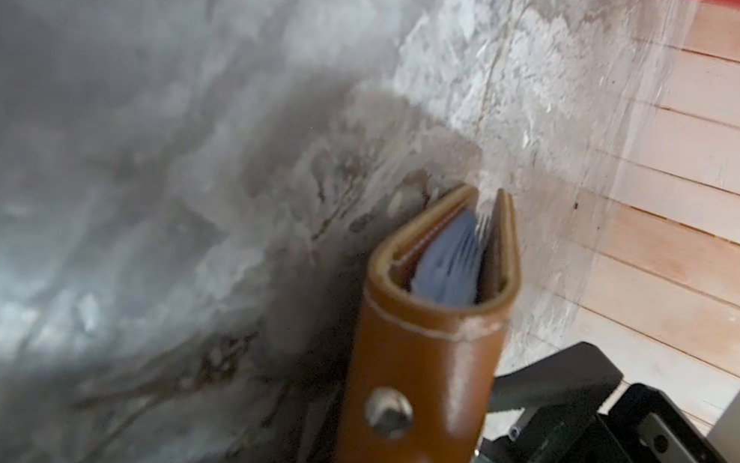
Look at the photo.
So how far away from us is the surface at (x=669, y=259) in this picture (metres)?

0.602 m

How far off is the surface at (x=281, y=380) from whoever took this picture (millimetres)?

89 mm

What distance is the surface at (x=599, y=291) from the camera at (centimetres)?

64.4 cm

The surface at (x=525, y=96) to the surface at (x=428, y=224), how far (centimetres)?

6.6 cm

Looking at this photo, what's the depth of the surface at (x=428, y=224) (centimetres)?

9.8 cm

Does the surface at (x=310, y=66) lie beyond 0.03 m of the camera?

Yes

